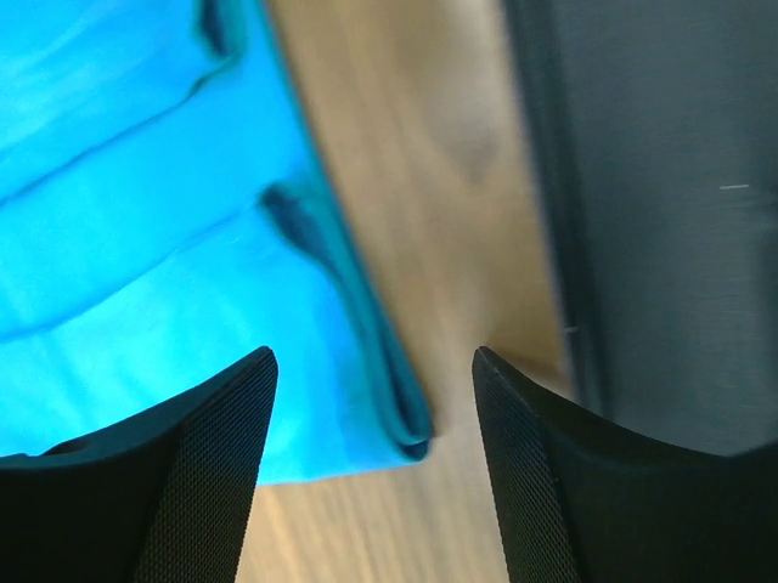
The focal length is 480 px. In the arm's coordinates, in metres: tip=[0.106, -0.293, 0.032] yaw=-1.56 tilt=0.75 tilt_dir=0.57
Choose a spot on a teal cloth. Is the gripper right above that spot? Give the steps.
Teal cloth: pixel (176, 248)
Spot straight below the gripper: (400, 337)
Error right in the picture ≈ -0.101 m
Error up in the picture ≈ 0.025 m
Picture right, in the arm's axes = (cos(yaw), sin(yaw)) = (cos(-1.56), sin(-1.56)) = (0.011, -1.000)
Picture up, in the arm's axes = (-sin(yaw), cos(yaw)) = (1.000, 0.011)
Move = error right · picture right + error up · picture up = -0.101 · (0.011, -1.000) + 0.025 · (1.000, 0.011) = (0.024, 0.101) m
New position = tip + move = (0.106, -0.293) + (0.024, 0.101) = (0.130, -0.192) m
Distance to move = √(0.024² + 0.101²) = 0.104 m
Lined up (within 0.02 m)? 0.104 ≥ 0.02, so no
